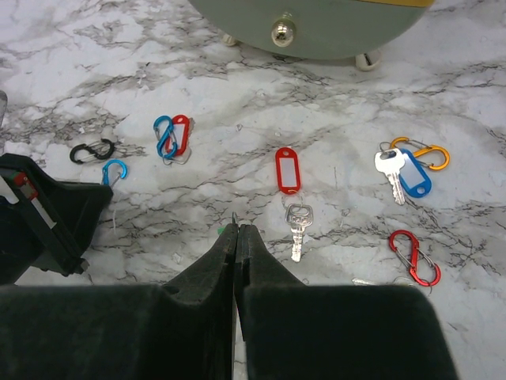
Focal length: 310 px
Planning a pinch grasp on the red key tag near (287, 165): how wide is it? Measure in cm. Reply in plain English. Best guess: 2.1 cm.
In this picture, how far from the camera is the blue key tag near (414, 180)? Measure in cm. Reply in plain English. About 27.7 cm.
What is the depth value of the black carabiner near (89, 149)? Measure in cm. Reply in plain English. About 33.9 cm.
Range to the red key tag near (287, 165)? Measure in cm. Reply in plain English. The camera is 30.0 cm from the red key tag near (287, 165).
